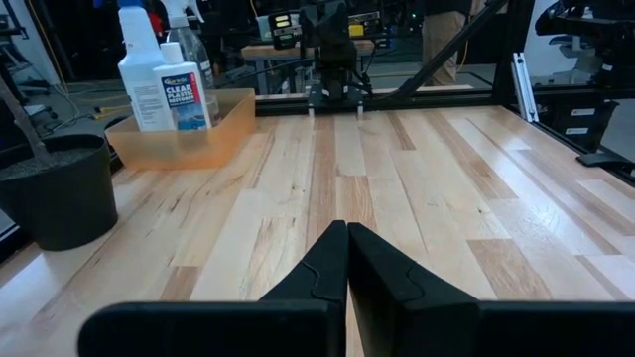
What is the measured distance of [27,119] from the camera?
1.053ft

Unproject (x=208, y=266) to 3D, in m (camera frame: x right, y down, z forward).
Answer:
(-0.109, 0.084, 0.317)

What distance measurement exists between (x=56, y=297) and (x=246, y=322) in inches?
14.12

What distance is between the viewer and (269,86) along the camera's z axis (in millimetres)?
2169

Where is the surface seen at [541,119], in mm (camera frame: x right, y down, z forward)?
(492, -138, 707)

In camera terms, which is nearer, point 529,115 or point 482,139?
point 482,139

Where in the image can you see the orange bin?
(227, 126)

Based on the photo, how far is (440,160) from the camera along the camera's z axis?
488 millimetres

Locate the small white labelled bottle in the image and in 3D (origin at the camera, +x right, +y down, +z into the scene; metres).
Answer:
[186, 91], at (-0.207, -0.140, 0.496)

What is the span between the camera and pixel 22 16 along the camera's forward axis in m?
4.009

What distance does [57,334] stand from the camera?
25.6cm

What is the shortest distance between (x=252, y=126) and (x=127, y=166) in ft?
0.804

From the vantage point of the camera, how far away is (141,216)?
0.401 m

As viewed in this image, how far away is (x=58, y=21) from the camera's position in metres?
4.478

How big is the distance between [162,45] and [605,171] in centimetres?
65.0

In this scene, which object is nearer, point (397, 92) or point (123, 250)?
point (123, 250)

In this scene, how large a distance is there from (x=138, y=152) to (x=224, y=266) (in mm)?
298

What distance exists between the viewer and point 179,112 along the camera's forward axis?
1.650 feet

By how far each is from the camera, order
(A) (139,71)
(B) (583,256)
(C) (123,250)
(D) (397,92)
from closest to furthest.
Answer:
(B) (583,256) < (C) (123,250) < (A) (139,71) < (D) (397,92)
